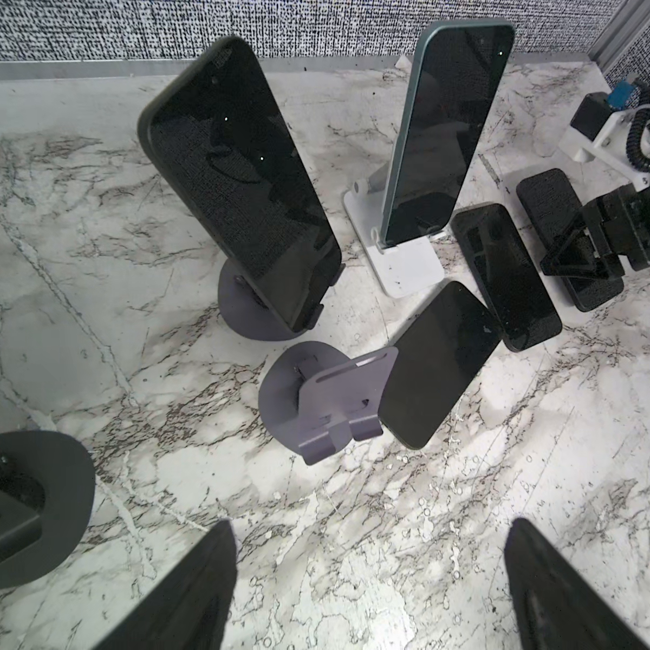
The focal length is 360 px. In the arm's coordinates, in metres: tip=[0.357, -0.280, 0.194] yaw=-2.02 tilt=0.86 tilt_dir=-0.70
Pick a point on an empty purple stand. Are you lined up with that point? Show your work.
Empty purple stand: pixel (324, 394)
Spot straight below the gripper: (293, 504)
Gap right in the picture ≈ 0.004 m
Gap up in the picture ≈ 0.056 m
Picture right, in the arm's axes = (cos(yaw), sin(yaw)) = (cos(-2.02), sin(-2.02)) = (-0.434, -0.901)
Picture up, in the arm's axes = (-sin(yaw), cos(yaw)) = (0.901, -0.434)
Move = gap right * picture right + gap up * picture up = 0.004 * (-0.434, -0.901) + 0.056 * (0.901, -0.434) = (0.049, -0.028) m
Goal = tip + move = (0.357, -0.280) + (0.049, -0.028) = (0.406, -0.308) m
Length of the move = sqrt(0.049^2 + (-0.028)^2) = 0.056 m
Lined up (within 0.02 m)? 0.056 >= 0.02, so no
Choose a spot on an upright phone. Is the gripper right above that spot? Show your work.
Upright phone: pixel (239, 186)
Spot straight below the gripper: (293, 504)
Gap right in the picture ≈ -0.050 m
Gap up in the picture ≈ 0.145 m
Picture right, in the arm's axes = (cos(yaw), sin(yaw)) = (cos(-2.02), sin(-2.02)) = (-0.434, -0.901)
Picture up, in the arm's axes = (-sin(yaw), cos(yaw)) = (0.901, -0.434)
Move = gap right * picture right + gap up * picture up = -0.050 * (-0.434, -0.901) + 0.145 * (0.901, -0.434) = (0.152, -0.018) m
Goal = tip + move = (0.357, -0.280) + (0.152, -0.018) = (0.509, -0.298) m
Length of the move = sqrt(0.152^2 + (-0.018)^2) = 0.153 m
Lined up (within 0.02 m)? 0.153 >= 0.02, so no
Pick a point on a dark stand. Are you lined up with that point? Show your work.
Dark stand: pixel (246, 317)
Spot straight below the gripper: (293, 504)
Gap right in the picture ≈ -0.046 m
Gap up in the picture ≈ 0.131 m
Picture right, in the arm's axes = (cos(yaw), sin(yaw)) = (cos(-2.02), sin(-2.02)) = (-0.434, -0.901)
Picture up, in the arm's axes = (-sin(yaw), cos(yaw)) = (0.901, -0.434)
Move = gap right * picture right + gap up * picture up = -0.046 * (-0.434, -0.901) + 0.131 * (0.901, -0.434) = (0.138, -0.015) m
Goal = tip + move = (0.357, -0.280) + (0.138, -0.015) = (0.495, -0.295) m
Length of the move = sqrt(0.138^2 + (-0.015)^2) = 0.139 m
Lined up (within 0.02 m)? 0.139 >= 0.02, so no
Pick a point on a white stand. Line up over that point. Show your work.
White stand: pixel (409, 270)
Spot straight below the gripper: (293, 504)
Gap right in the picture ≈ 0.094 m
Gap up in the picture ≈ 0.189 m
Picture right, in the arm's axes = (cos(yaw), sin(yaw)) = (cos(-2.02), sin(-2.02)) = (-0.434, -0.901)
Picture up, in the arm's axes = (-sin(yaw), cos(yaw)) = (0.901, -0.434)
Move = gap right * picture right + gap up * picture up = 0.094 * (-0.434, -0.901) + 0.189 * (0.901, -0.434) = (0.129, -0.167) m
Goal = tip + move = (0.357, -0.280) + (0.129, -0.167) = (0.486, -0.447) m
Length of the move = sqrt(0.129^2 + (-0.167)^2) = 0.211 m
Lined up before the move (within 0.02 m)? 0.211 >= 0.02, so no
